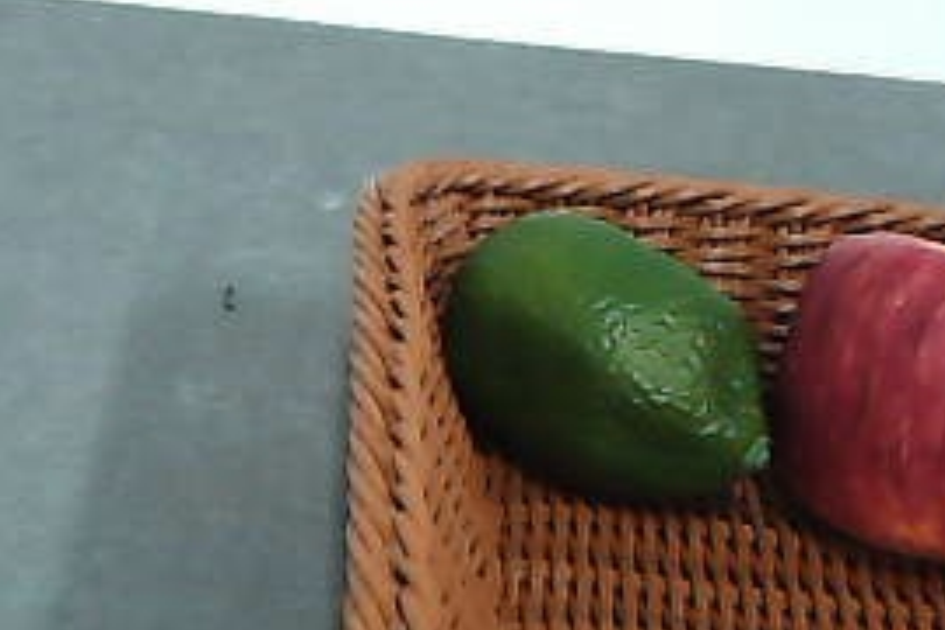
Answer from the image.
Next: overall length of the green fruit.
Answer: Along its longest axis, the green fruit measures 8.1 cm.
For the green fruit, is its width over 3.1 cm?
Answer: Yes.
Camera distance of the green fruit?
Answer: The green fruit appears at a camera distance of 35.0 cm.
